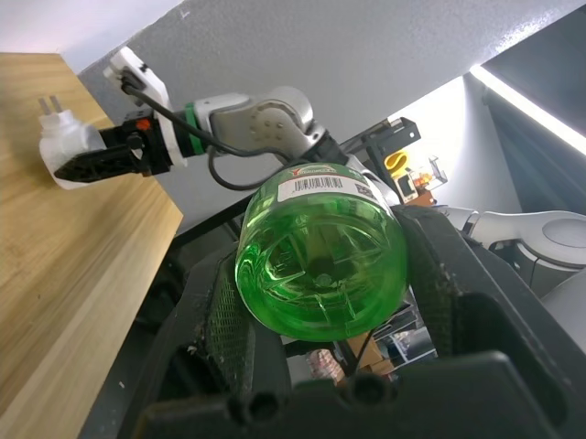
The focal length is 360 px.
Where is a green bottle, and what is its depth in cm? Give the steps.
Location: (322, 256)
Edges: (321, 164), (321, 340)
Span in pixels = 340 - 164 = 176 px
Actual span ~ 4.9 cm
Distance = focal length * actual span / span in pixels = 360 * 4.9 / 176 = 10.0 cm
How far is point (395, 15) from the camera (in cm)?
72.1
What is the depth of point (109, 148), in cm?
33.4
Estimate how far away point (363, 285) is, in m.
0.10
